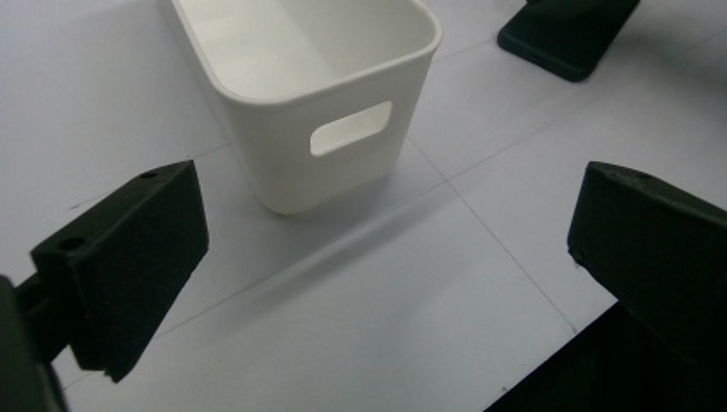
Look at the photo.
[request] Of the slab located at (568, 35) and the white bin located at (316, 95), which one is farther from the camera?
A: the slab
B: the white bin
[reply] A
[request] Please report the distance between the lens and the surface at (115, 74).
A: 16.3 cm
B: 41.4 cm
C: 26.0 cm
D: 10.3 cm
[reply] C
[request] From the camera, how far is the surface at (230, 282)?
A: 19.0 cm
B: 30.1 cm
C: 7.6 cm
D: 12.0 cm
[reply] A
[request] Work out how far the surface at (539, 345) is from the camera's viewpoint.
A: 18.4 cm
B: 61.7 cm
C: 112.9 cm
D: 33.7 cm
[reply] A
[request] Check which of the surface at (84, 318) and the surface at (554, 71) is farther from the camera.
A: the surface at (84, 318)
B: the surface at (554, 71)
[reply] B
